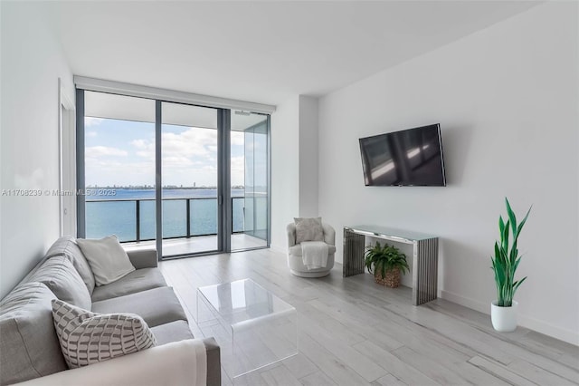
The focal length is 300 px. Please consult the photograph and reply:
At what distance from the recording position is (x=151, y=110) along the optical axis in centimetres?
507

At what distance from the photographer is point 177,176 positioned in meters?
5.30

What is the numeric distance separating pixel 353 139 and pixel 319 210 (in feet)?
4.65

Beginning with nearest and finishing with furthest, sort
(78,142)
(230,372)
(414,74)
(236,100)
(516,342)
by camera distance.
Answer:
(230,372), (516,342), (414,74), (78,142), (236,100)

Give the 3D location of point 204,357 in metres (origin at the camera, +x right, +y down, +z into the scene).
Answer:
(-0.39, 0.74, 1.36)

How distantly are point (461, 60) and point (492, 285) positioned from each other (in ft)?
7.72

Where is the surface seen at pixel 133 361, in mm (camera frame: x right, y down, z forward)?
(-641, 690, 1236)

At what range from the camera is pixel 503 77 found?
2.88m

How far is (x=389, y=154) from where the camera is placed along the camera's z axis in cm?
388

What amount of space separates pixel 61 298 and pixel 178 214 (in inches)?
165

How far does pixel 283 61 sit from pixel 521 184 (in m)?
2.85

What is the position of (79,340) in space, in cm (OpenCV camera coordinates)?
(-84, 59, 120)

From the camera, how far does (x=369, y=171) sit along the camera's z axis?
4.22 m

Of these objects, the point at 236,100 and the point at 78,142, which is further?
the point at 236,100

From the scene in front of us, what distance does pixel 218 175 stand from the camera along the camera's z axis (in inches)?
220

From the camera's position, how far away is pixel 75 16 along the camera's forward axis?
2750mm

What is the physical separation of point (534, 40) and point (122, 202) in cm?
592

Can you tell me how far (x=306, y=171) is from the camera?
17.2ft

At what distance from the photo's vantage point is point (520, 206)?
9.11ft

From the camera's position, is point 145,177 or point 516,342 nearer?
point 516,342

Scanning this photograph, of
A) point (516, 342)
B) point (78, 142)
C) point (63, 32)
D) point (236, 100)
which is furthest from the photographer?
point (236, 100)

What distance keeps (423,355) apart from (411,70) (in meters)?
3.15

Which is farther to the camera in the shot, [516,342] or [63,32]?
[63,32]
